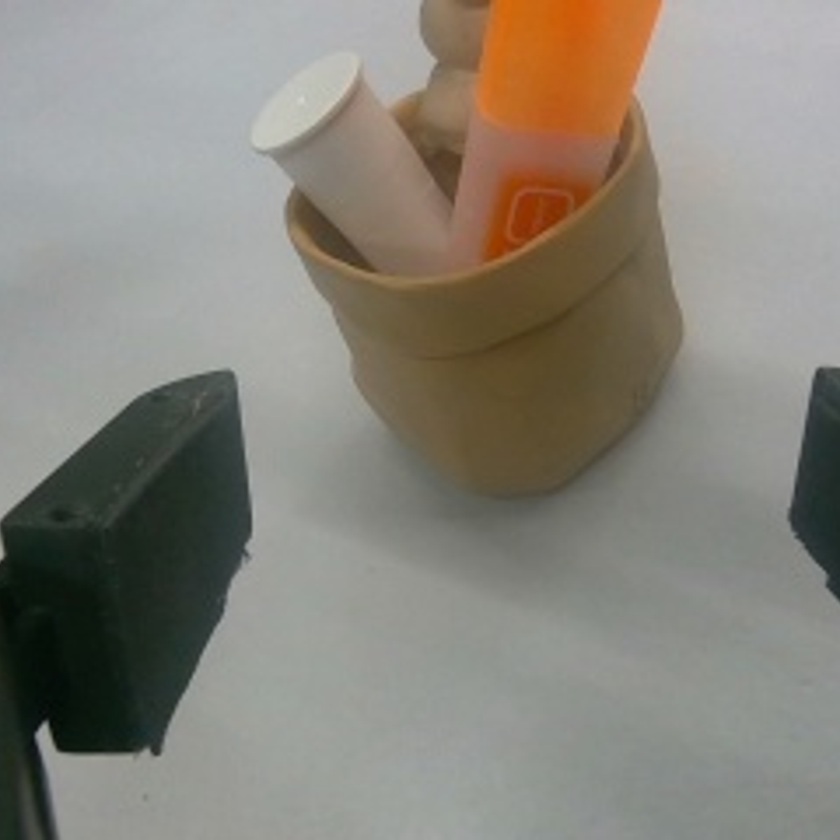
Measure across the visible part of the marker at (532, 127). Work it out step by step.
Real size ~ 2.5 cm
Endpoints: (472, 116), (613, 143)
Size in the image = sqrt((613 - 472)**2 + (143 - 116)**2) = 144 px
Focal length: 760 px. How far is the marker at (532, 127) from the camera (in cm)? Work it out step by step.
Distance = focal length * real size / size in the image = 760 * 2.5 / 144 = 13.2 cm
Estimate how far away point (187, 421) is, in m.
0.09
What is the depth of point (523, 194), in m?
0.14
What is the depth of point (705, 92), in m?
0.29
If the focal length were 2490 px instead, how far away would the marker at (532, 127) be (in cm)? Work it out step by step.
Distance = focal length * real size / size in the image = 2490 * 2.5 / 144 = 43.2 cm
